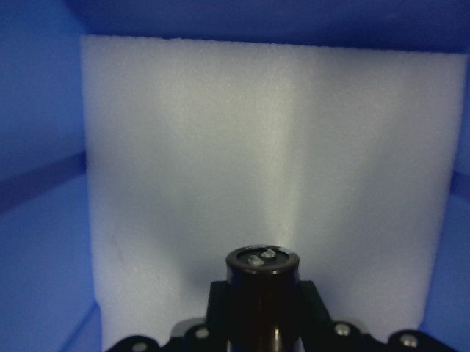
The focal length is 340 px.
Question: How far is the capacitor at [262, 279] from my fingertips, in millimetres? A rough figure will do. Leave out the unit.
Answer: 40

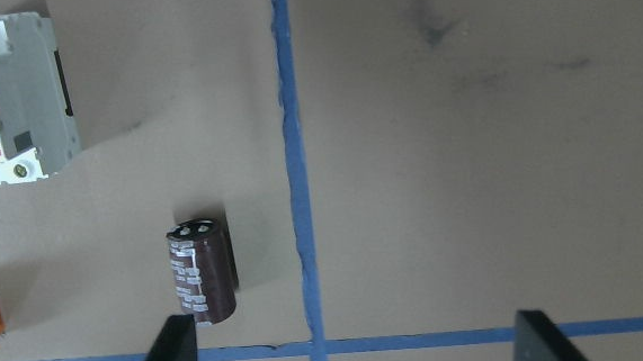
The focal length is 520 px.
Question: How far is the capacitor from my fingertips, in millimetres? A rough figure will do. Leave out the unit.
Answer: 134

